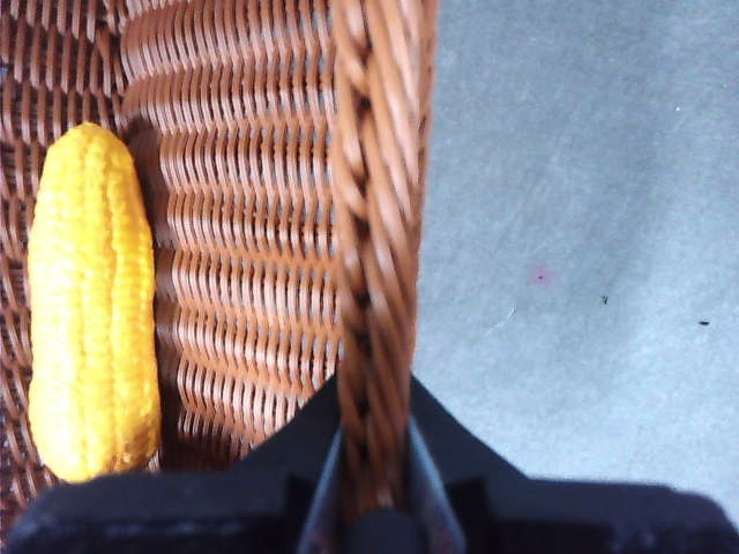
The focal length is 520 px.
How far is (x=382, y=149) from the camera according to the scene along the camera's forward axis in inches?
3.49

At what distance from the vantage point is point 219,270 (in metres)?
0.19

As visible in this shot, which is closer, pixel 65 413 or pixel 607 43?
pixel 65 413

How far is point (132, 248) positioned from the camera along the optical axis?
19.6 cm

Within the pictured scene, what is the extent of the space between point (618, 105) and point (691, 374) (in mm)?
160

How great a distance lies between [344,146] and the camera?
92 mm

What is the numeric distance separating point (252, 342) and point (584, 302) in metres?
0.21

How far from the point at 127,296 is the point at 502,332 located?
0.699 ft

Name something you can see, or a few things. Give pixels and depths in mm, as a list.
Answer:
- basket (375, 231): 91 mm

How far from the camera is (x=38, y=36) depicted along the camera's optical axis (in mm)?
211

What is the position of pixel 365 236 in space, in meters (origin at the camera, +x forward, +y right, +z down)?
(0.093, -0.002, -0.007)

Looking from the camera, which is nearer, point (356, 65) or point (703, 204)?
point (356, 65)

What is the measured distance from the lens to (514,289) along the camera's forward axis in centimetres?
31.7

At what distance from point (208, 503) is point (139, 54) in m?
0.21

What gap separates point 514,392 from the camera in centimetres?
32.0

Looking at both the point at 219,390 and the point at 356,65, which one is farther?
the point at 219,390

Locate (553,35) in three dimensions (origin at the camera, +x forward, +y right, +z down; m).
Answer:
(0.303, 0.101, -0.139)

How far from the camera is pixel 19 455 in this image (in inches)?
8.69
